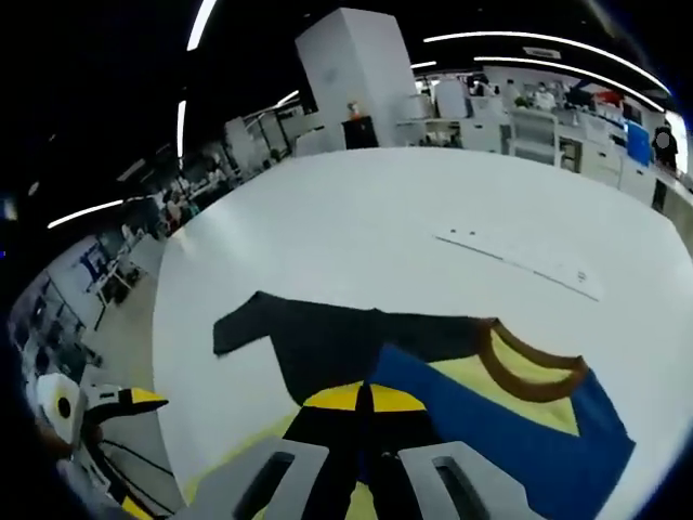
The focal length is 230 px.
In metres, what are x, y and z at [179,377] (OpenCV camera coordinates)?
(-0.312, 0.170, 0.279)

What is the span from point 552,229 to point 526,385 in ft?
1.017

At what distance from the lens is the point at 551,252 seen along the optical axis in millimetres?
269

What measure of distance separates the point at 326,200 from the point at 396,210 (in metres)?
0.242

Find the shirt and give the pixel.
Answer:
(433, 379)

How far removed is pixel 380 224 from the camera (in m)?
0.445

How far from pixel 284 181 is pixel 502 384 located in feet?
3.699

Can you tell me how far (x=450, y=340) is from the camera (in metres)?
0.226

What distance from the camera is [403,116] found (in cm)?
206.9

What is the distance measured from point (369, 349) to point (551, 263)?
0.295m

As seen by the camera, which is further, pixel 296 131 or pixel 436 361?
pixel 296 131

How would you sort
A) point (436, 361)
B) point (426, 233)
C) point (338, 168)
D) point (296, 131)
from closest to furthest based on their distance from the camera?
1. point (436, 361)
2. point (426, 233)
3. point (338, 168)
4. point (296, 131)

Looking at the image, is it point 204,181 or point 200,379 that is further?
point 204,181

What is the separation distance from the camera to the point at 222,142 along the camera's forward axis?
12.854 ft

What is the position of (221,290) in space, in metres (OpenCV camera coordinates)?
(-0.298, 0.025, 0.431)

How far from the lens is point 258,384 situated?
0.814 feet

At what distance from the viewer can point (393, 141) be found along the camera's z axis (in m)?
2.381

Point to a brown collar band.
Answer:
(531, 368)

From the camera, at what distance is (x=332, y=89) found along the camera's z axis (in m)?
2.140
